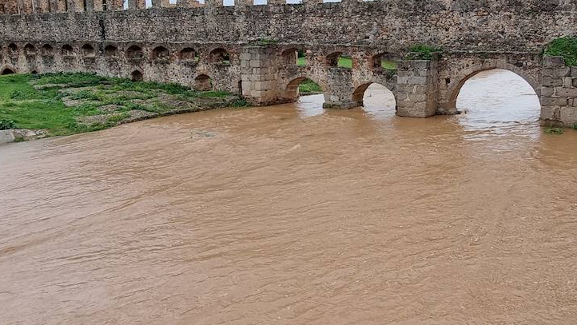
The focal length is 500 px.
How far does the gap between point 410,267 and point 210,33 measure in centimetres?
1598

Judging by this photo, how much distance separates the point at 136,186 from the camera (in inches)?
370

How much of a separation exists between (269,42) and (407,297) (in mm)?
13554

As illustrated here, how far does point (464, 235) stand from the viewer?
20.7 ft

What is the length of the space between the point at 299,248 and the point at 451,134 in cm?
713

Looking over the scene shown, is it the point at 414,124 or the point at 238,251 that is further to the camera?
the point at 414,124

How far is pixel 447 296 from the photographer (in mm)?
5006

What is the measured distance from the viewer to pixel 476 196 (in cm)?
768

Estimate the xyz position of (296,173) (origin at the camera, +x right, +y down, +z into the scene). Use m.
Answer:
(0.20, 0.19, 9.58)

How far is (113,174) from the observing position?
1025 centimetres

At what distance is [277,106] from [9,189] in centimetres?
923

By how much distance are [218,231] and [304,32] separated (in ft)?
36.7

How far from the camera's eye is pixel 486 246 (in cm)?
598

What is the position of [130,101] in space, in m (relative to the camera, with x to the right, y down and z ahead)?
(-5.30, -2.18, 17.94)

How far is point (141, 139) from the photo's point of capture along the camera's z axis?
13424mm

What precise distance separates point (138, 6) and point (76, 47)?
410 cm

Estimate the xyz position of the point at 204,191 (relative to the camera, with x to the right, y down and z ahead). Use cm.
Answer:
(-138, 46, 892)

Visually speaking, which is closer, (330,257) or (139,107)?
(330,257)

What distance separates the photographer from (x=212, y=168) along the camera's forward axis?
10.3m

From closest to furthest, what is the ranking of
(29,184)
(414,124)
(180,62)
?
(29,184), (414,124), (180,62)

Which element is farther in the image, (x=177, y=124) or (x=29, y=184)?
(x=177, y=124)

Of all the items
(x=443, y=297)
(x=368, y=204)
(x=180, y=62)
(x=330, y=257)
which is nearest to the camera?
(x=443, y=297)

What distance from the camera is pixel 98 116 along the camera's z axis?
52.4 ft
